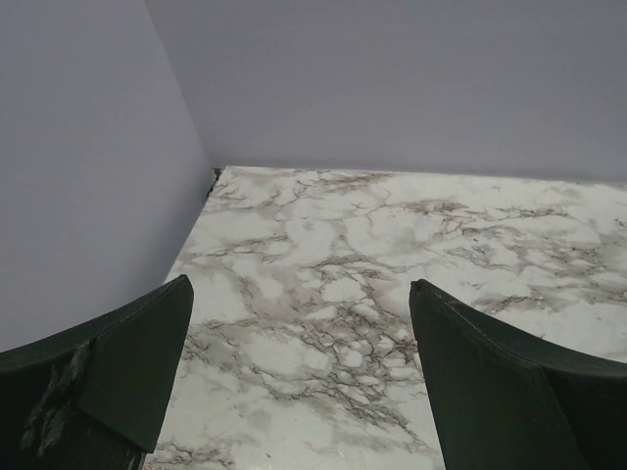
Is the spot at pixel (271, 45) nearer the camera than the spot at pixel (306, 361), or is it the reverse?
That would be the spot at pixel (306, 361).
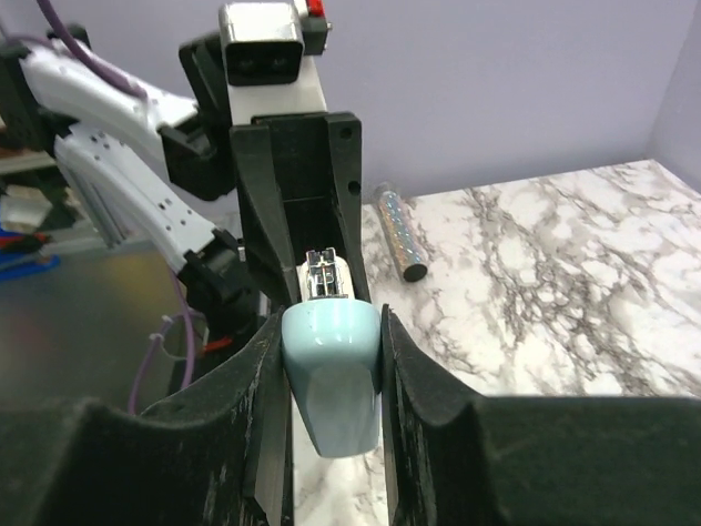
Is the spot at pixel (148, 137) nearer the camera than the spot at pixel (587, 153), or is it the reverse?
That would be the spot at pixel (148, 137).
